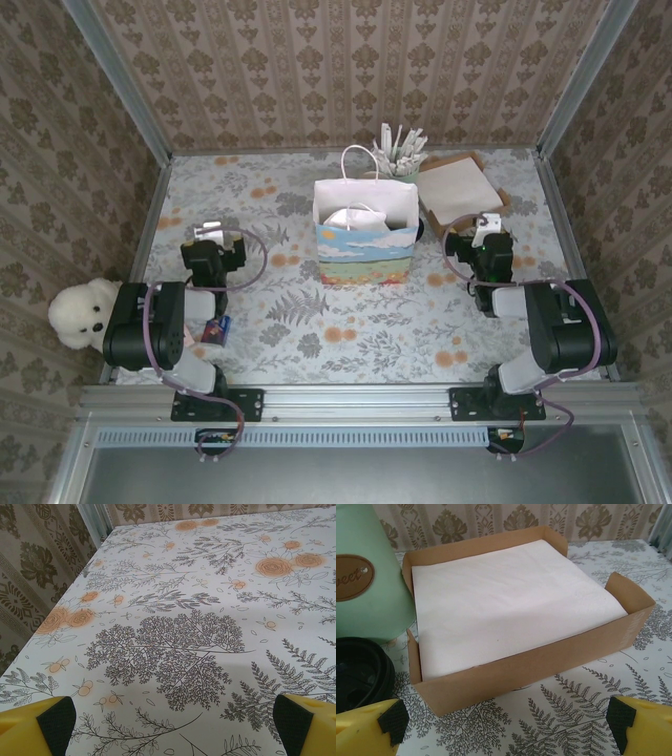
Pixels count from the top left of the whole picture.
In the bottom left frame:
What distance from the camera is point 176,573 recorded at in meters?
0.273

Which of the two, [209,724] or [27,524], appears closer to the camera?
[209,724]

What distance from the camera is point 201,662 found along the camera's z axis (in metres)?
0.181

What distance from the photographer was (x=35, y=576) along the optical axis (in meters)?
0.320

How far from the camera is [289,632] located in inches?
7.27

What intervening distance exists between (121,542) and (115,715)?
0.301m

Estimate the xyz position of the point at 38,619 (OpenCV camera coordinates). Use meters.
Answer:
(-0.212, -0.018, 0.327)

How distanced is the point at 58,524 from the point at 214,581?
30.4 cm

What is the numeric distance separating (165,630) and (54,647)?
126 mm

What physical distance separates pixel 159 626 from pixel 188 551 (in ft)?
0.487

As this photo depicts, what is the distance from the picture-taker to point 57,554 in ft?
1.174

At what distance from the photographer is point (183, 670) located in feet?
0.588

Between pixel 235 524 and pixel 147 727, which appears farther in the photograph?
pixel 235 524

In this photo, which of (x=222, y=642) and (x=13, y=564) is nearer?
(x=222, y=642)

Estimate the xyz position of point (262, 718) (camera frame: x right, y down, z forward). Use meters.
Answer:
(0.066, 0.062, 0.144)

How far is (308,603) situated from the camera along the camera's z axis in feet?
0.665

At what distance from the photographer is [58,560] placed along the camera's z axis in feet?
1.188
